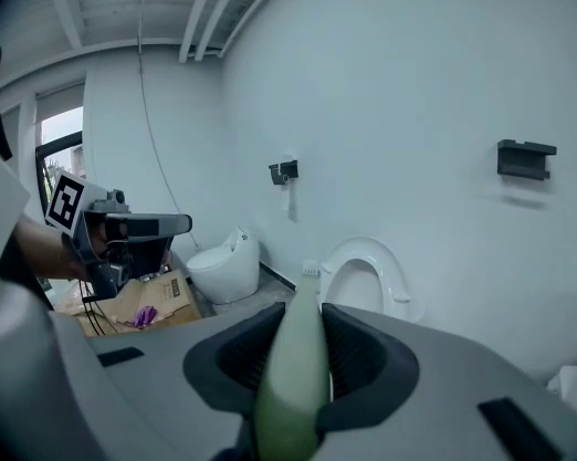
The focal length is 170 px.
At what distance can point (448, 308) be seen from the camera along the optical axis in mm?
508

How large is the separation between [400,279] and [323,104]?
85.3 cm

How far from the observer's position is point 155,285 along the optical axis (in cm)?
101.5

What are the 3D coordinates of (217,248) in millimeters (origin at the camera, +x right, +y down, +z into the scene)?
(-680, 170, 1548)

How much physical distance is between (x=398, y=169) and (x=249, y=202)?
141.1 cm

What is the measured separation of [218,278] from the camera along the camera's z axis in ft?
4.376

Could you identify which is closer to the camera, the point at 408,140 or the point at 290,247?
the point at 408,140

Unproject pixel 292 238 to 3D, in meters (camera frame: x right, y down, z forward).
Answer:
(0.029, 0.060, 1.276)

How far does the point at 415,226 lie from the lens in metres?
0.565

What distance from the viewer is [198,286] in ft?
4.505

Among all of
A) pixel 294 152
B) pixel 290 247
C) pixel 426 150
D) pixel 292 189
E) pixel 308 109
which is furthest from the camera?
pixel 290 247

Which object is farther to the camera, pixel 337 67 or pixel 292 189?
pixel 292 189

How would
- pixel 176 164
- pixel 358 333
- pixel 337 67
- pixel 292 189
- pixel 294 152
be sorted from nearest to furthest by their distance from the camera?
pixel 358 333 → pixel 337 67 → pixel 294 152 → pixel 292 189 → pixel 176 164

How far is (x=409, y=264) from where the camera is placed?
623 mm

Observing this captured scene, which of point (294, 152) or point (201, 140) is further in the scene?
point (201, 140)

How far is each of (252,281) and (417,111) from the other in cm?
162.7

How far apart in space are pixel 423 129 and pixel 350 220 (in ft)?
1.708

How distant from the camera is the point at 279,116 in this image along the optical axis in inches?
38.81

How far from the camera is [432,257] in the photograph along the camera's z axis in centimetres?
53.3

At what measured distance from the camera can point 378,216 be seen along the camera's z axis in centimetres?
68.5

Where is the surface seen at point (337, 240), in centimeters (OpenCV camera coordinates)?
(28.0, 5.9, 92.7)

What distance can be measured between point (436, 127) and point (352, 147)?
0.363 meters

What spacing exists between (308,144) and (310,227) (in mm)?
513
